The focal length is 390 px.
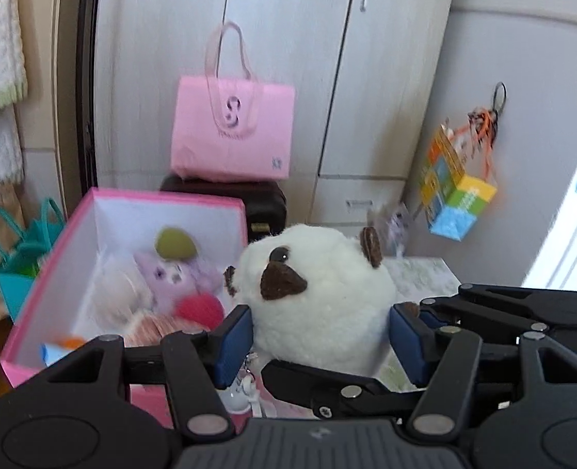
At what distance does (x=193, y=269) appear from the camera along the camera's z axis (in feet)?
1.540

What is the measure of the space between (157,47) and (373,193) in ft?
2.813

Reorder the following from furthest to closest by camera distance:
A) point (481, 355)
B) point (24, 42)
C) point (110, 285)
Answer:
point (24, 42), point (110, 285), point (481, 355)

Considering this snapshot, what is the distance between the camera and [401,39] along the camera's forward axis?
104.1 cm

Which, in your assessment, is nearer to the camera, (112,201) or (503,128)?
(112,201)

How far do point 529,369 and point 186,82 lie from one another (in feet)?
3.297

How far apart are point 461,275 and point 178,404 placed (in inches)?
42.42

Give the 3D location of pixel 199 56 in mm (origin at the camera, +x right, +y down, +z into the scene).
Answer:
(-247, -476, 946)

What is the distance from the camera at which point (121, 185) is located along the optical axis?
108.7cm

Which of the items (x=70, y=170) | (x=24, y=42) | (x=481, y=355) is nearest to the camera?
(x=481, y=355)

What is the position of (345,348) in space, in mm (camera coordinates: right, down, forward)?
(20, 40, 131)

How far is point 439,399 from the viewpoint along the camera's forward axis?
68 mm

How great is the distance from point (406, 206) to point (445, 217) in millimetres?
423

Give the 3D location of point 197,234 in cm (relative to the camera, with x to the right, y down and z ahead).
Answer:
(-11.9, 0.0, 49.6)

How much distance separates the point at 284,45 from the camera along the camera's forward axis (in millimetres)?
983

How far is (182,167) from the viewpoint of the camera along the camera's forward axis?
95.1cm

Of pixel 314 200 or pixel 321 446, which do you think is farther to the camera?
pixel 314 200

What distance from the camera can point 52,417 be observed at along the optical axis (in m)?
0.057

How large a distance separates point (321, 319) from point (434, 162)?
3.273ft

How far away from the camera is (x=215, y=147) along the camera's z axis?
0.962 m

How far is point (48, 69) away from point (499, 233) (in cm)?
135.5

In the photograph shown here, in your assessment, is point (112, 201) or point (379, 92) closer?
point (112, 201)

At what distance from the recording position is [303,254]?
0.145m
